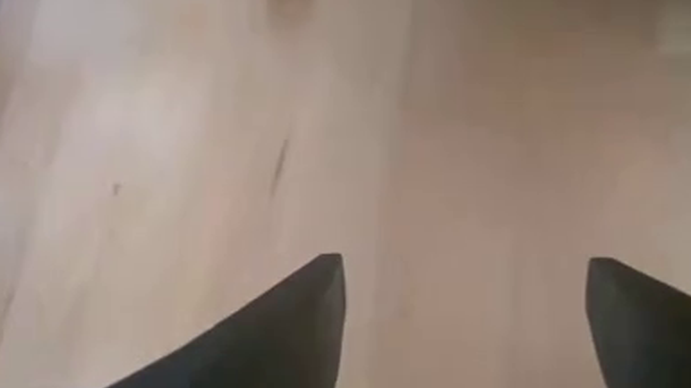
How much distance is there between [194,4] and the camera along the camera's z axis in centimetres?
30.9

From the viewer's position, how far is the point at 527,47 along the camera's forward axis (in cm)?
21.8

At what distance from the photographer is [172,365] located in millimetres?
68

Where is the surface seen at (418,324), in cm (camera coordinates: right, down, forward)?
(2.5, 4.5, 19.9)

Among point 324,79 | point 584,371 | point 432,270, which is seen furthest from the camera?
point 324,79

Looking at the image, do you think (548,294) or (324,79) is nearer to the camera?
(548,294)

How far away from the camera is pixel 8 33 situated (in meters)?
0.37

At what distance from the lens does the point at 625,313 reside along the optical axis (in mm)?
85

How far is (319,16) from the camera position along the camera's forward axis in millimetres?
269

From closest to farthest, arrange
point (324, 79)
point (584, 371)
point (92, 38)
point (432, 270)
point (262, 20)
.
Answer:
point (584, 371), point (432, 270), point (324, 79), point (262, 20), point (92, 38)

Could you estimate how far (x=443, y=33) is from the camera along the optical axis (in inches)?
9.35

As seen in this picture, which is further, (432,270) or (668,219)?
(432,270)

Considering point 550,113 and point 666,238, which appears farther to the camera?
point 550,113

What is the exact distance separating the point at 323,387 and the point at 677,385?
0.06 metres

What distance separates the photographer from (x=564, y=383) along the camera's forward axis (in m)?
0.17

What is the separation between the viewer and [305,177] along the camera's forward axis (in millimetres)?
241

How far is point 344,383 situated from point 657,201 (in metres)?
0.12

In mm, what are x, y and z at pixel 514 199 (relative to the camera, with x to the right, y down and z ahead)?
(60, 2, 200)

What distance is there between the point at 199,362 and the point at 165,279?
0.19m

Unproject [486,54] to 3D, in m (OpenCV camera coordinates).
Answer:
(0.056, -0.055, 0.225)

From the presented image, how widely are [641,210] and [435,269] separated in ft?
0.23

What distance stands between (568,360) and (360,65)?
5.70 inches

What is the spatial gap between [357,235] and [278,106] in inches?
2.95
